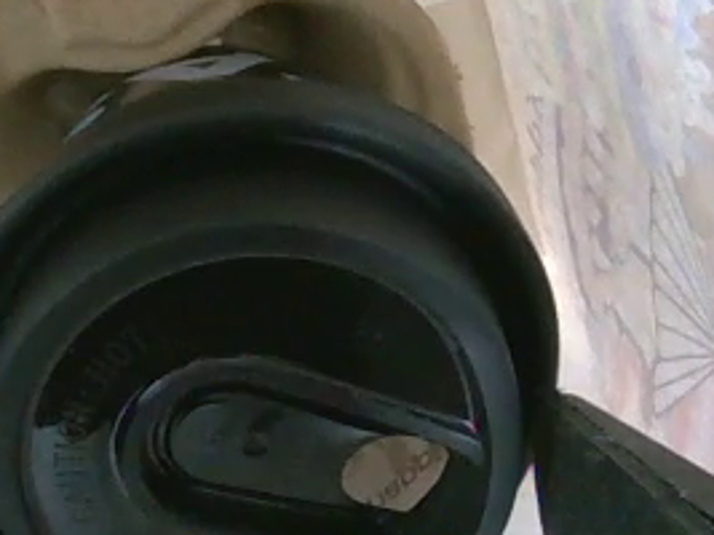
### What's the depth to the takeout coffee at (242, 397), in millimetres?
135 mm

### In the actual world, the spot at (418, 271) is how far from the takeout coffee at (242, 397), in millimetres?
28 mm

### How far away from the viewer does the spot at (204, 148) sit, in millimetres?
135 mm

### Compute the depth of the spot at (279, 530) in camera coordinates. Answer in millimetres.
143 mm

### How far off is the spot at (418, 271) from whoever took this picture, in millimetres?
130 mm

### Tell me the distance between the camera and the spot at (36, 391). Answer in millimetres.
128 mm

